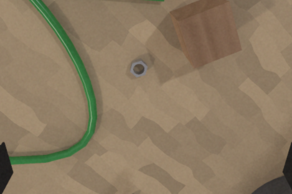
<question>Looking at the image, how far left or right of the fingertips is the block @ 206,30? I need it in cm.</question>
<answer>2.9 cm to the right.</answer>
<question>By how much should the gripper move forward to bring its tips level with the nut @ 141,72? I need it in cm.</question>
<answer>8.9 cm.</answer>
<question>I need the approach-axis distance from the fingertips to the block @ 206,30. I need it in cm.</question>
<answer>7.1 cm.</answer>
